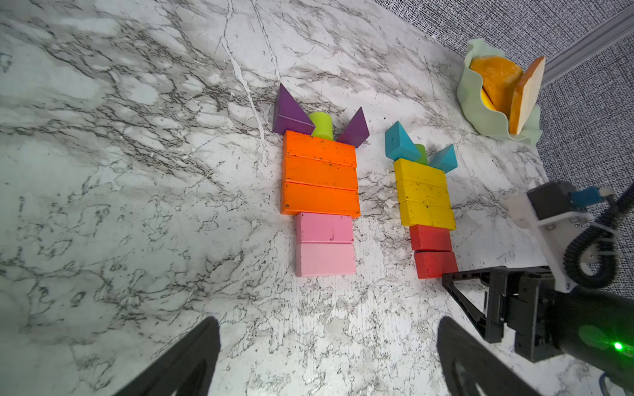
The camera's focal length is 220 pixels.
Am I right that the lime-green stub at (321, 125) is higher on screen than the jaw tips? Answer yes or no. Yes.
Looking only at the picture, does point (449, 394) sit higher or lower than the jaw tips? In the picture, point (449, 394) appears lower than the jaw tips.
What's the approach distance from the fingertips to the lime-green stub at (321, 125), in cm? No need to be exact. The forward offset of the lime-green stub at (321, 125) from the gripper's fingertips along the tool axis is 21 cm.
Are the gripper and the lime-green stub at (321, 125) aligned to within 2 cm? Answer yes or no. No
